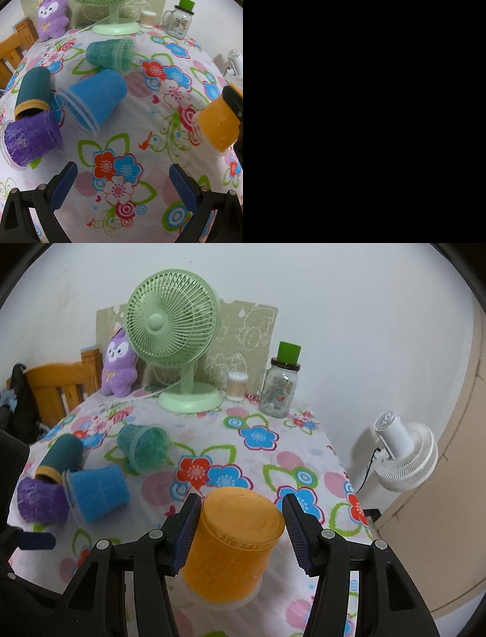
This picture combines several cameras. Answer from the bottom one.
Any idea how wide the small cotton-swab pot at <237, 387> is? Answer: 0.054 metres
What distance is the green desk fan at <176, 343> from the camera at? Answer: 0.287 metres
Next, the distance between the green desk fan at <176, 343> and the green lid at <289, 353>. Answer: 0.244 metres
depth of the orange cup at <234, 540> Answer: 0.086 metres
